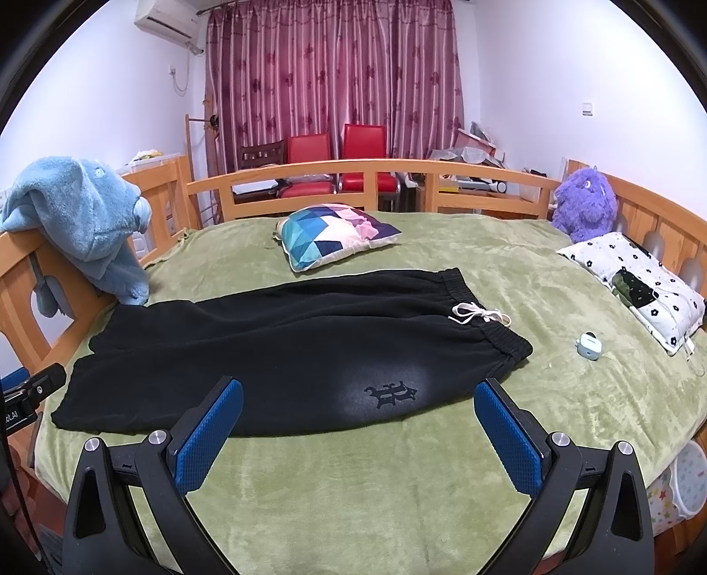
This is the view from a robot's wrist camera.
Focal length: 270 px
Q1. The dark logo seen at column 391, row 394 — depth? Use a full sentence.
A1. The camera is separated from the dark logo seen at column 391, row 394 by 38.2 centimeters.

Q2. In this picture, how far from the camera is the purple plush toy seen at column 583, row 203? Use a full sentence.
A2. Measured from the camera, the purple plush toy seen at column 583, row 203 is 87.5 centimeters away.

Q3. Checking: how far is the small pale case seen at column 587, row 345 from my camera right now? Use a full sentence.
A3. In this image, the depth of the small pale case seen at column 587, row 345 is roughly 42.0 centimeters.

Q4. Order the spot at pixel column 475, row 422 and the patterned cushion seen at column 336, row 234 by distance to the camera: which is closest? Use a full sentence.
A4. Checking the spot at pixel column 475, row 422 against the patterned cushion seen at column 336, row 234, the one with less depth is the spot at pixel column 475, row 422.

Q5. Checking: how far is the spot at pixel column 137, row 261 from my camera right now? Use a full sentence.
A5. The depth at the spot at pixel column 137, row 261 is 68.1 centimeters.

